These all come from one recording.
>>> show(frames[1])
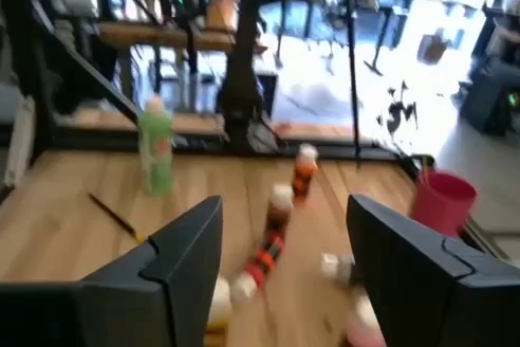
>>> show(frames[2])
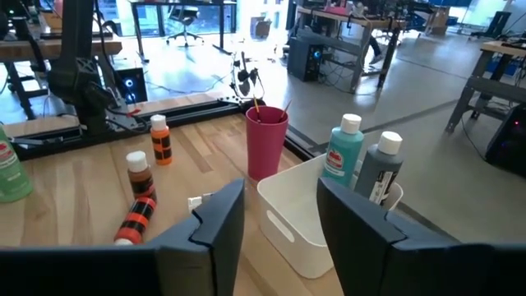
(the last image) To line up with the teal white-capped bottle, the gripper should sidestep right.
